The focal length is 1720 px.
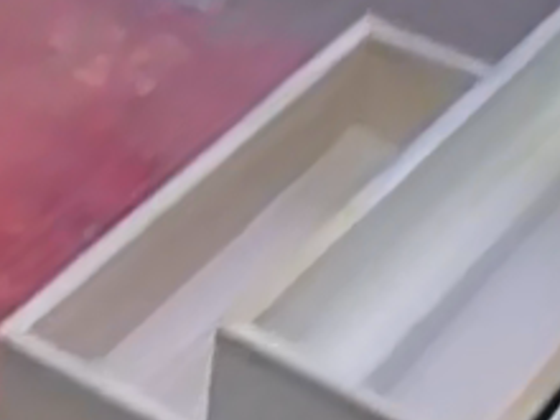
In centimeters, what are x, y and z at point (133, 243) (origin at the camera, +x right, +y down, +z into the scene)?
(-5.8, 1.3, 68.3)

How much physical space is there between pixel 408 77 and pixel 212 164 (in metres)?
0.170

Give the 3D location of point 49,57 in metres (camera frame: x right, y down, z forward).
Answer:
(-0.139, -0.092, 1.037)

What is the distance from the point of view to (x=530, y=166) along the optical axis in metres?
0.727

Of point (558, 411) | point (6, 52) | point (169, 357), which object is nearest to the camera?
point (558, 411)

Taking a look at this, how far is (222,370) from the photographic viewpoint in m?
0.577

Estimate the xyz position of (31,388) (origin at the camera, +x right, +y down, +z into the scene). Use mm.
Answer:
(-94, 68, 650)

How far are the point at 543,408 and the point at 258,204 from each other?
0.893 ft

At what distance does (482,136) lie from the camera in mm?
690

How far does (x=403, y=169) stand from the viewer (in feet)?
2.132

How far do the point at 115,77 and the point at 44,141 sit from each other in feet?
0.244

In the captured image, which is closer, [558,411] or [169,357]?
[558,411]

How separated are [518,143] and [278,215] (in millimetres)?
159

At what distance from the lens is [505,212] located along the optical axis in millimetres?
711

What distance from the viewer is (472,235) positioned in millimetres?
695

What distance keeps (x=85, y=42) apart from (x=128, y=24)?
0.028 meters

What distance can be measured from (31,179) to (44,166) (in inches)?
0.40

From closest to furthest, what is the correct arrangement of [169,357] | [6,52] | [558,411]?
[558,411], [169,357], [6,52]

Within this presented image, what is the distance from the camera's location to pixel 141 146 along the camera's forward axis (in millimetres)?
922

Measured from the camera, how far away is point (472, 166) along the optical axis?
0.688 m

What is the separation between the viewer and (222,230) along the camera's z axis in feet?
2.549

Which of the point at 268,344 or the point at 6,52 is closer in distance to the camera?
the point at 268,344
